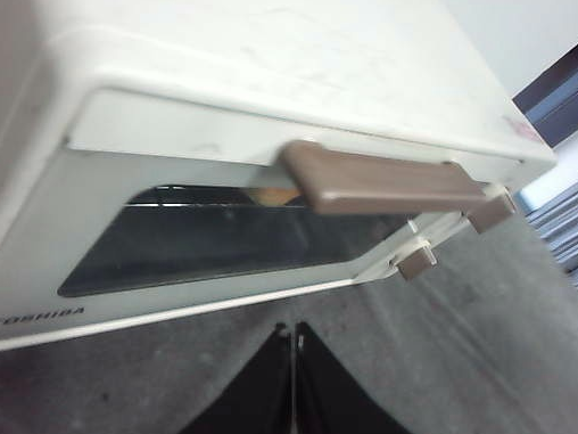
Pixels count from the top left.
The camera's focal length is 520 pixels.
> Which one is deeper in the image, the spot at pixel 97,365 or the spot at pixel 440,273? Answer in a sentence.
Depth comparison of the spot at pixel 440,273 and the spot at pixel 97,365: the farther is the spot at pixel 440,273.
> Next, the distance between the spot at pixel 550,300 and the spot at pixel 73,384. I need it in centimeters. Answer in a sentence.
The segment joining the spot at pixel 550,300 and the spot at pixel 73,384 has a length of 70.8 cm.
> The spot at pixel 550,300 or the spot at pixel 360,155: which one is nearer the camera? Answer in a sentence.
Measured from the camera, the closer of the spot at pixel 550,300 and the spot at pixel 360,155 is the spot at pixel 360,155.
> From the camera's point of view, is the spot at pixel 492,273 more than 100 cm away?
No.
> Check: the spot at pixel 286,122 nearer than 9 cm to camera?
No.
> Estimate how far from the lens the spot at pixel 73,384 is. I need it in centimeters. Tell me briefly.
The spot at pixel 73,384 sits 28.2 cm from the camera.
